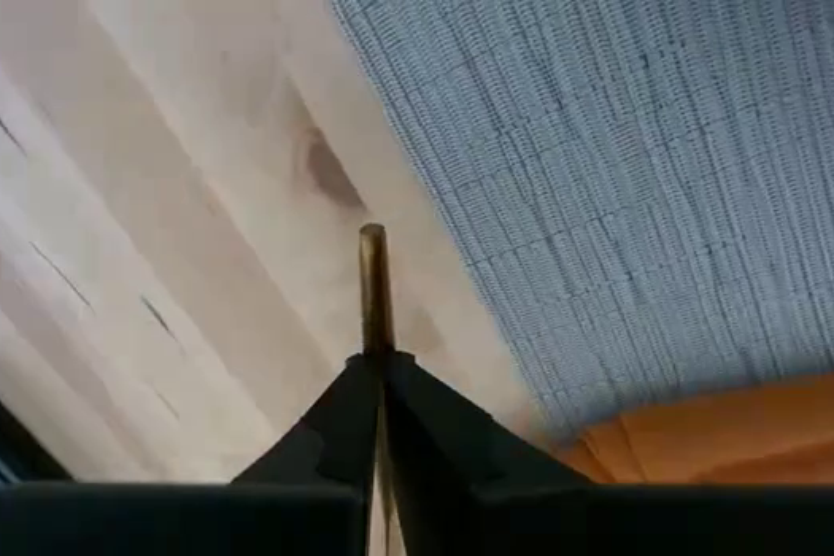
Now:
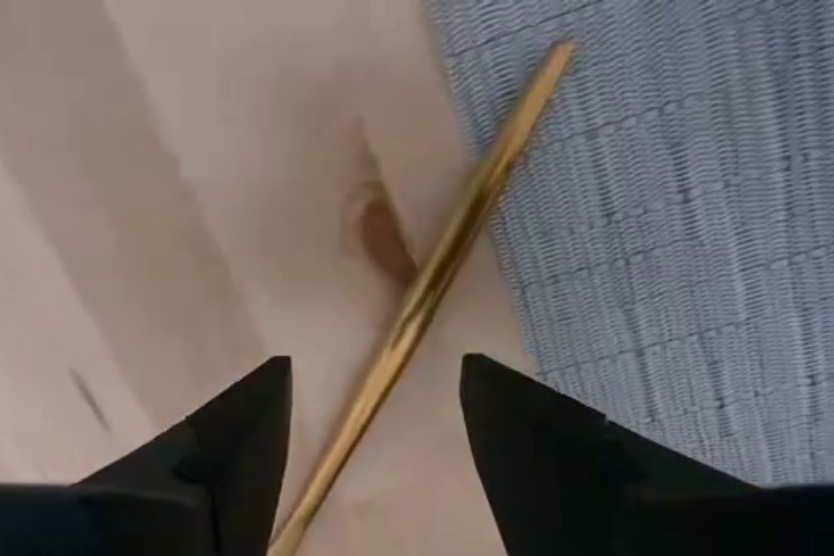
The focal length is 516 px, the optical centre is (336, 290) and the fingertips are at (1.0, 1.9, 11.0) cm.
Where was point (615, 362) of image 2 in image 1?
[531, 250]
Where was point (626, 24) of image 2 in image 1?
out of view
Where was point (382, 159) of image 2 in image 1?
[313, 110]
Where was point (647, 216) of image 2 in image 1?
[532, 124]
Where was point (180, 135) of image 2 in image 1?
[174, 117]
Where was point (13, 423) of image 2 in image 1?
[113, 338]
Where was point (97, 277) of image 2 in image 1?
[142, 228]
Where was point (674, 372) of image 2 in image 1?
[583, 253]
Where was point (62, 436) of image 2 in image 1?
[145, 345]
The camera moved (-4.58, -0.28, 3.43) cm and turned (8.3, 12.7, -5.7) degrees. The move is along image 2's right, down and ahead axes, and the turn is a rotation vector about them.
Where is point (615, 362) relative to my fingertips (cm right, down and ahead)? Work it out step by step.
Same point in image 1: (531, 250)
Lens distortion: small
Without the rotation = (531, 250) rotated by (-8.3, -12.7, 5.7) degrees = (408, 338)
Shift in x = 408 − 615 = -207 px
Pixels from centre = 408 − 336 = 72 px
Depth = (focal length × move right − pixels from centre × move ahead) ÷ shift = (516 × (-4.58) − 72 × 3.43) ÷ (-207) = (-2363.28 − 246.96) ÷ (-207) = -2610.24 ÷ (-207) = 12.6 cm
Right of the camera = (x − centre x) × depth ÷ focal length = (615 − 336) × 12.6 ÷ 516 = 6.8 cm
Down from the camera = (y − centre y) × depth ÷ focal length = (362 − 290) × 12.6 ÷ 516 = 1.8 cm
From the fingertips = (right, down, depth) − fingertips = (6.8, 1.8, 12.6) − (1.0, 1.9, 11.0) = (5.8, -0.1, 1.6) cm
Between the fingers? no
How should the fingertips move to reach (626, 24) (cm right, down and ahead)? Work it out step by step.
Same point in image 1: out of view, so can't triangulate
Estimated depth ≈ 10.1 cm
Right of the camera ≈ 5.8 cm
Down from the camera ≈ -5.3 cm
From the fingertips = (right, down, depth) − fingertips = (5.8, -5.3, 10.1) − (1.0, 1.9, 11.0) = (4.8, -7.2, -0.9) cm
Between the fingers? no
